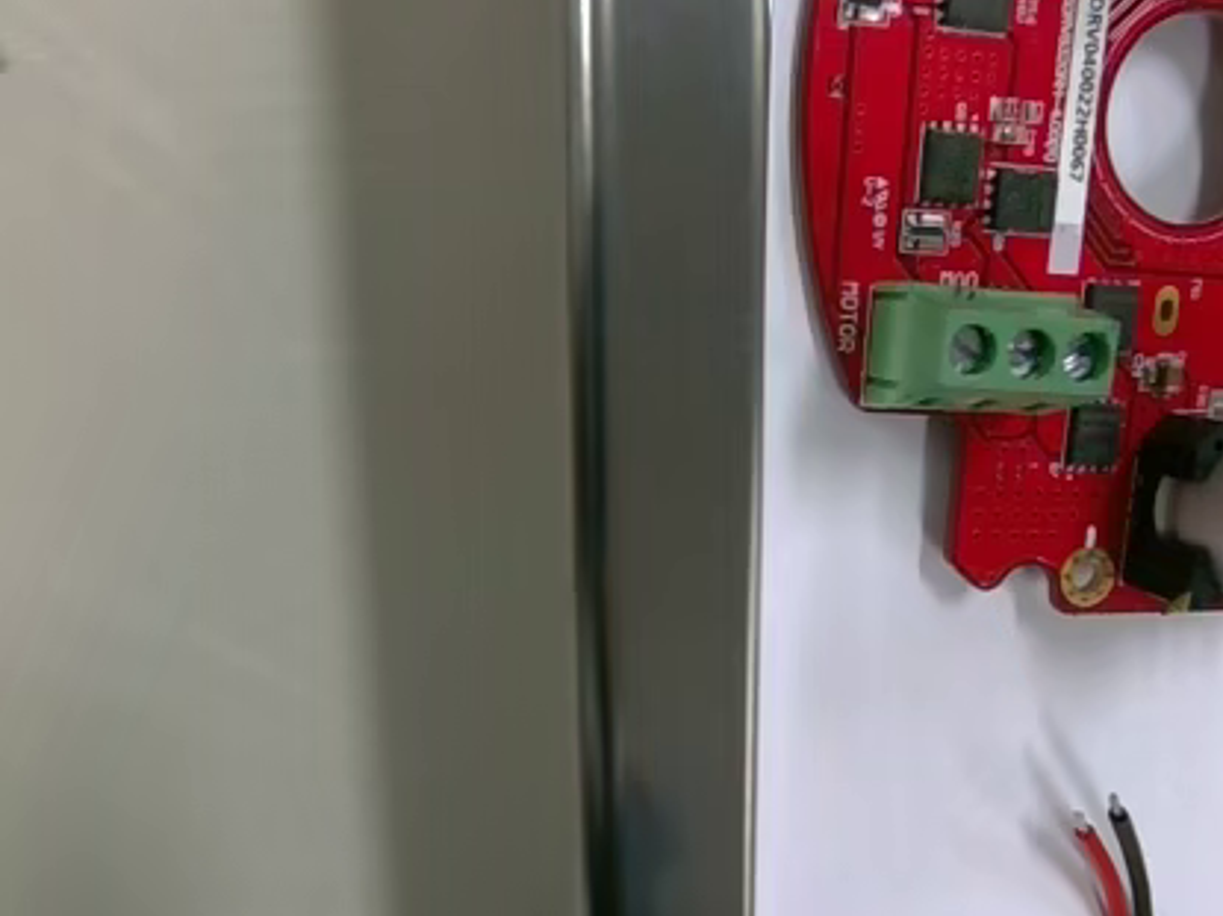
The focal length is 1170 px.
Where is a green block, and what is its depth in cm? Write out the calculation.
Location: (915, 346)
Opposite edges: (867, 344), (1114, 362)
Size in pixels = sqrt((1114 - 867)^2 + (362 - 344)^2) = 248 px
True size ≈ 3.0 cm
Depth = focal length * true size / size in pixels = 1170 * 3.0 / 248 = 14.2 cm
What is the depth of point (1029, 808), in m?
0.159
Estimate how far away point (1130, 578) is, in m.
0.150
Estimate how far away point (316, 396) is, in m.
0.114
